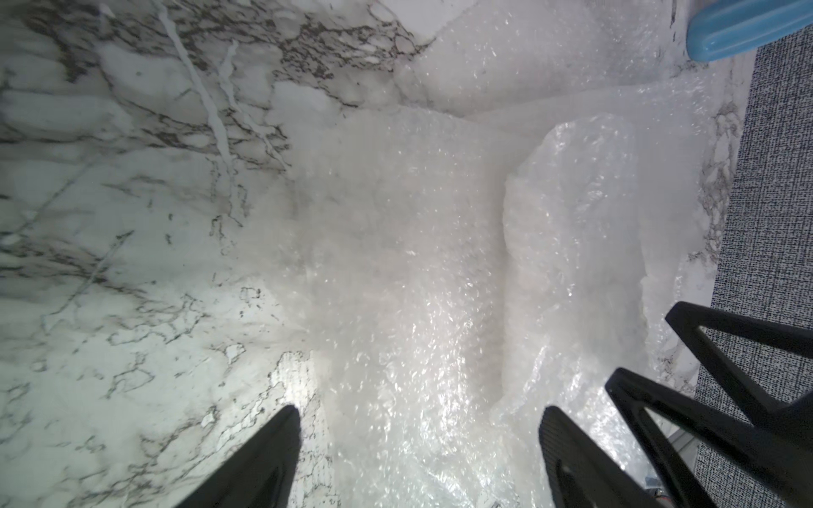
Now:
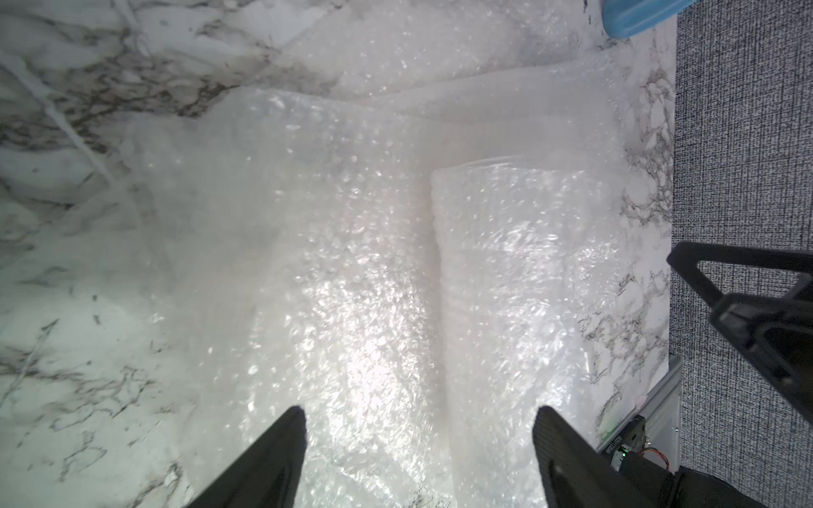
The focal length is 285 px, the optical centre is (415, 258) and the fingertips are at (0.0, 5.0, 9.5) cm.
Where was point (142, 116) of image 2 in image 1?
[245, 41]
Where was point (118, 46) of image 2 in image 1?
out of view
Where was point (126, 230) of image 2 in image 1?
[211, 154]
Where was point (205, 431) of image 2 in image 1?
[244, 379]
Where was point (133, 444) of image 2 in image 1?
[180, 376]
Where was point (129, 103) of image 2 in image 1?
[236, 25]
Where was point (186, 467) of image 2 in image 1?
[225, 411]
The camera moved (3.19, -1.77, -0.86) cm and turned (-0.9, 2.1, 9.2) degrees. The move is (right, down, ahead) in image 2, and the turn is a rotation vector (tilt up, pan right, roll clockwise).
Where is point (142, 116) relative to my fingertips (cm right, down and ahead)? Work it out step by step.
In image 1: (245, 41)
Lens distortion: small, but non-square pixels can throw off triangulation
Estimated depth ≈ 13.1 cm
Right of the camera ≈ -12.6 cm
Down from the camera ≈ -6.1 cm
Offset = (right, down, depth) − fingertips = (-12.6, -6.1, 13.1) − (0.0, 5.0, 9.5) = (-12.6, -11.1, 3.6) cm
Between the fingers? no
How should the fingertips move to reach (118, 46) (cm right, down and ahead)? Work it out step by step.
In image 1: out of view, so can't triangulate
Estimated depth ≈ 12.6 cm
Right of the camera ≈ -13.2 cm
Down from the camera ≈ -8.8 cm
Offset = (right, down, depth) − fingertips = (-13.2, -8.8, 12.6) − (0.0, 5.0, 9.5) = (-13.2, -13.8, 3.1) cm
Between the fingers? no
